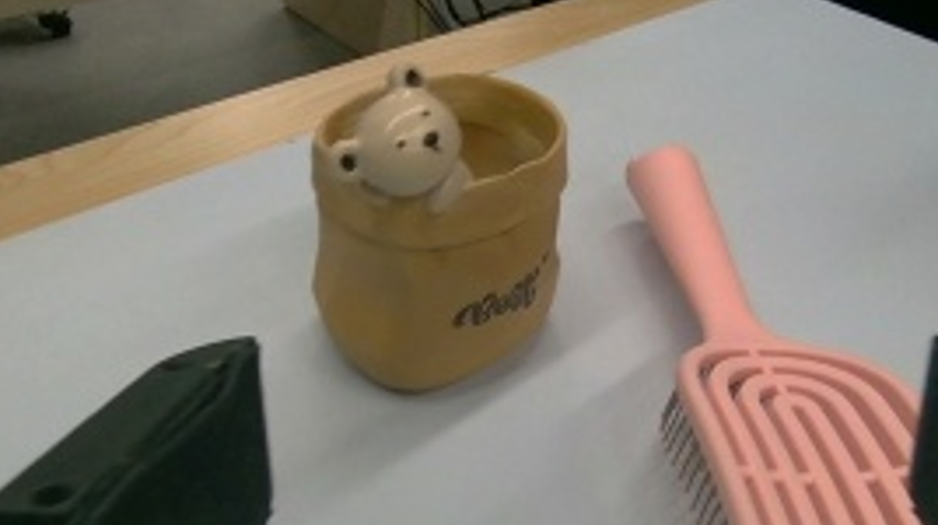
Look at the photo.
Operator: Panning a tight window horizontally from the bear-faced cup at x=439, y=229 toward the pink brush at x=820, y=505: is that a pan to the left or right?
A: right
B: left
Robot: A
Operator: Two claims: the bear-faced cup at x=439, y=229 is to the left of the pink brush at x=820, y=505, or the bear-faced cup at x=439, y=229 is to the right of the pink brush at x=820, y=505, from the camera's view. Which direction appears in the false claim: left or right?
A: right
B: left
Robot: A
